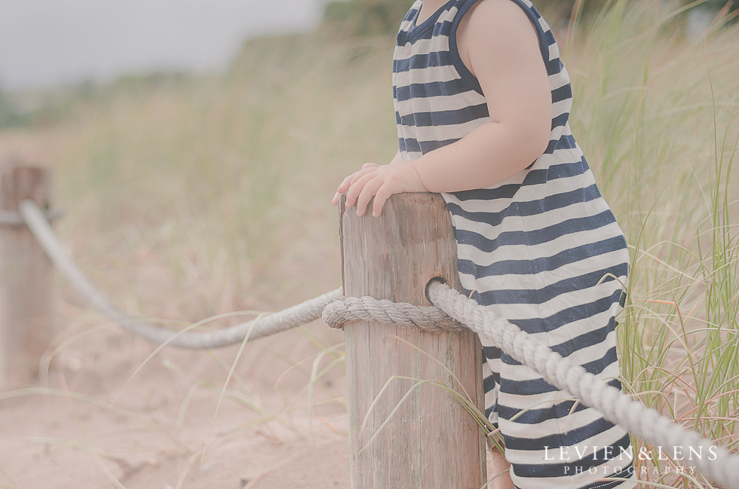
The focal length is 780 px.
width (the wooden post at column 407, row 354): 15.4 centimeters.
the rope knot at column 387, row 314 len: 16.2 centimeters.
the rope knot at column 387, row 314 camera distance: 87.9 centimeters.
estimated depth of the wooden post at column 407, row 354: 89.9 centimeters.
